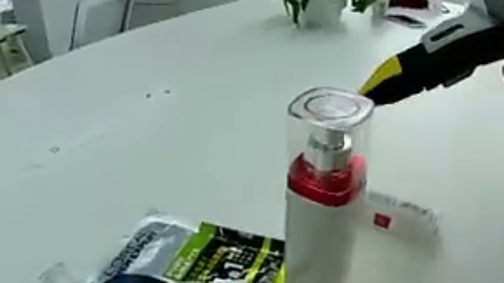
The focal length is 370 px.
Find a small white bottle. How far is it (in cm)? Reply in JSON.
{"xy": [325, 179], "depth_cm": 18.4}
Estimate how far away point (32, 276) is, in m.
0.30
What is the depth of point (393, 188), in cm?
37.1
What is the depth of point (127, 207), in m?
0.38
